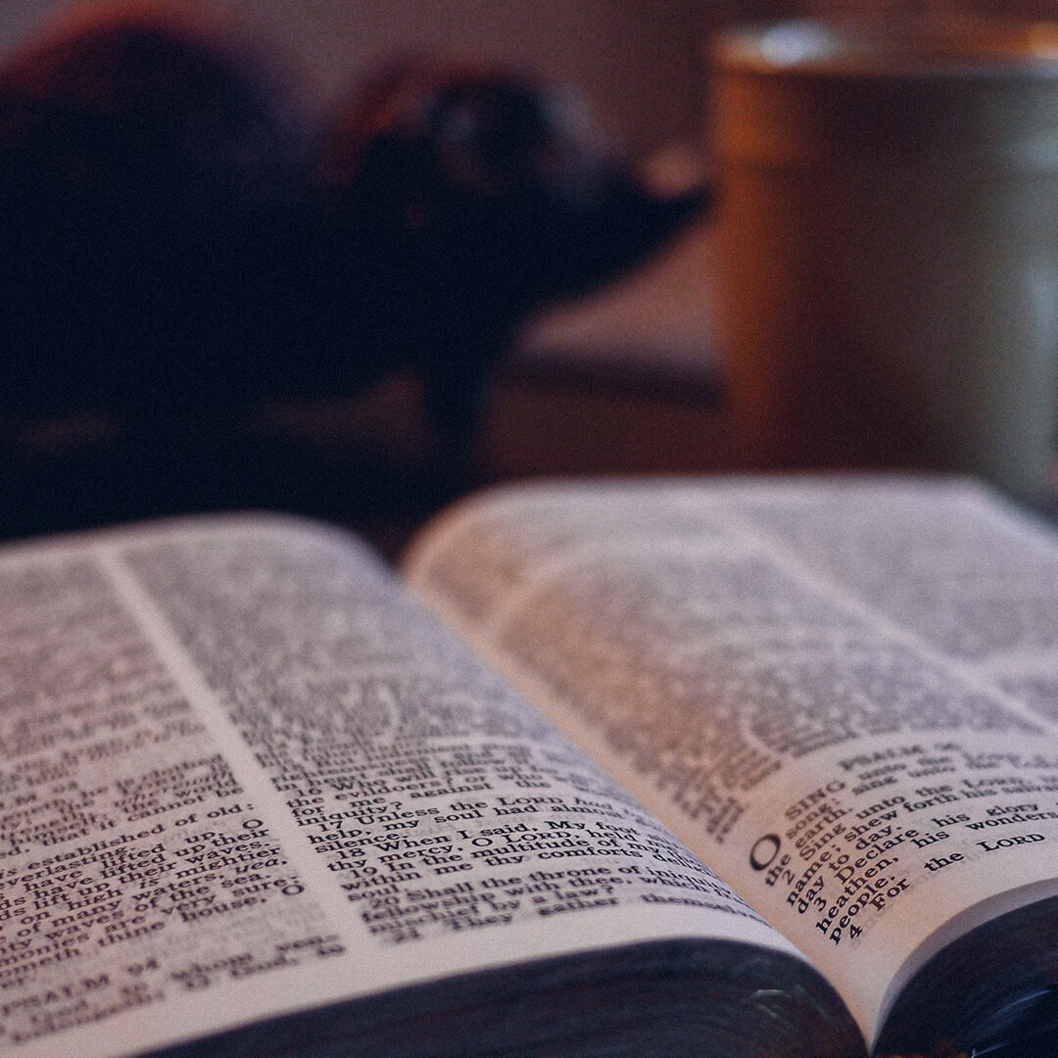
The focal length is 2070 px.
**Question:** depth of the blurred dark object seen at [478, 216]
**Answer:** 0.423 metres.

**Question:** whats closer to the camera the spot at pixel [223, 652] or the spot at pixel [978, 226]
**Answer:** The spot at pixel [223, 652].

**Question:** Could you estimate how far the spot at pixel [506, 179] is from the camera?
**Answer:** 0.423 metres.

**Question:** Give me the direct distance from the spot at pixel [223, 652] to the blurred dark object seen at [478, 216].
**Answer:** 0.160 metres.

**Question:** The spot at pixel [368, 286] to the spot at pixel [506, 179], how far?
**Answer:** 0.036 metres.

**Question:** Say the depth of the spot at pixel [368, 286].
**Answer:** 0.427 metres.

